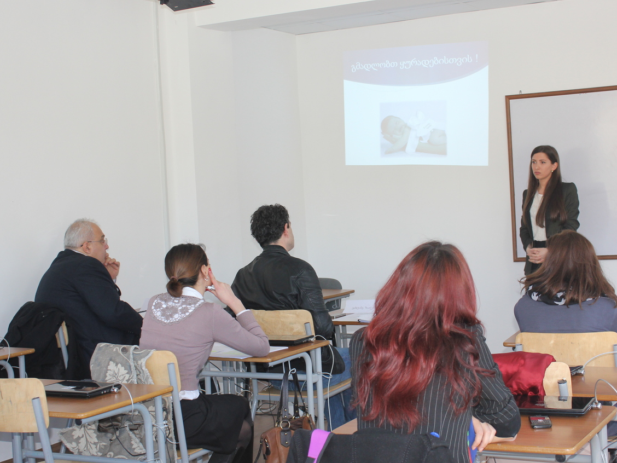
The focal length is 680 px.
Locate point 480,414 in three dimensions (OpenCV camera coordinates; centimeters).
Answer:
(42, 45, 165)

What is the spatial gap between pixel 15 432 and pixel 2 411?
0.33 ft

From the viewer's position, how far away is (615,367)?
233cm

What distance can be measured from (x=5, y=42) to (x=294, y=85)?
9.28ft

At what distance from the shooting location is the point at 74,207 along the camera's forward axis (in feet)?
14.2

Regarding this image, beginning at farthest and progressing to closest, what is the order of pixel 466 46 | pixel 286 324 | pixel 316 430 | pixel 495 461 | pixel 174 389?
pixel 466 46
pixel 286 324
pixel 174 389
pixel 495 461
pixel 316 430

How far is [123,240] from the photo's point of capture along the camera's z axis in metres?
4.66

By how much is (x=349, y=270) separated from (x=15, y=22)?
3.43 metres

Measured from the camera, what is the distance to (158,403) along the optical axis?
247cm

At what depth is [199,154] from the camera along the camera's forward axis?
5.06 m

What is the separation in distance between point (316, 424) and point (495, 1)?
361 centimetres

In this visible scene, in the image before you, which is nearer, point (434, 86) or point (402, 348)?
point (402, 348)

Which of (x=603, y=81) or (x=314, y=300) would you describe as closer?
(x=314, y=300)

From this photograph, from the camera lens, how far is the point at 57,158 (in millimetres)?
4238

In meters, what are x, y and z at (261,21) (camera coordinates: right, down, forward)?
(-0.34, -1.51, 4.92)

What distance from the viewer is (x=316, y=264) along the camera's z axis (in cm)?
639

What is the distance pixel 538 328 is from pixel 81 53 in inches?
130

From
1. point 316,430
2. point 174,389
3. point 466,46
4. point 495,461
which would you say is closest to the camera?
point 316,430

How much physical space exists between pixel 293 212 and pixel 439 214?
4.36ft

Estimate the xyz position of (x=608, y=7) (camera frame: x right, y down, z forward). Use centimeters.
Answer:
(230, -171, 509)

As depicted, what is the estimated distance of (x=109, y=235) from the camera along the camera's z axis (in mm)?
4565

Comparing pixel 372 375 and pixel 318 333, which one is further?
pixel 318 333

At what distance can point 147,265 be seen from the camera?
4.84 metres
